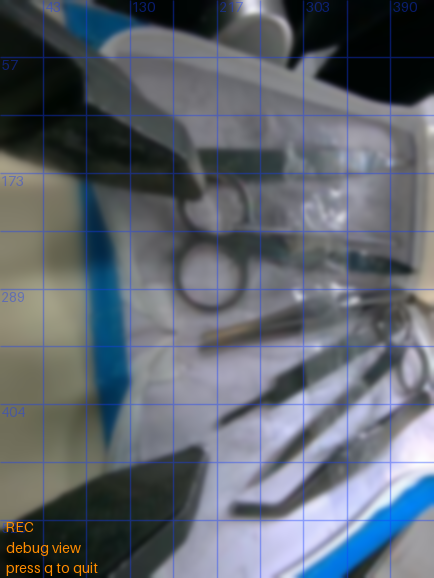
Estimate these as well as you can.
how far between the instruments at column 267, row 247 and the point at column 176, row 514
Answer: Close to 7.8 centimetres.
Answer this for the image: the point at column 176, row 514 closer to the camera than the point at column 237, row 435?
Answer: yes
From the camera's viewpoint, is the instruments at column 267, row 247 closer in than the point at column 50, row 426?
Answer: no
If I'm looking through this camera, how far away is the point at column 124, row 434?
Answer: Roughly 8.5 centimetres from the viewpoint.
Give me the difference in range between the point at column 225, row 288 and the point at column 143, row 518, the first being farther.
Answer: 3.9 centimetres behind.
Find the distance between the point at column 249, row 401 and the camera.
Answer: Somewhere near 10.7 centimetres.
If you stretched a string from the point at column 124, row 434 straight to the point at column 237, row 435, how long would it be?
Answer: About 3.5 centimetres apart.
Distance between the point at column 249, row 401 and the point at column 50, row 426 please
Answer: That's roughly 5.6 centimetres.
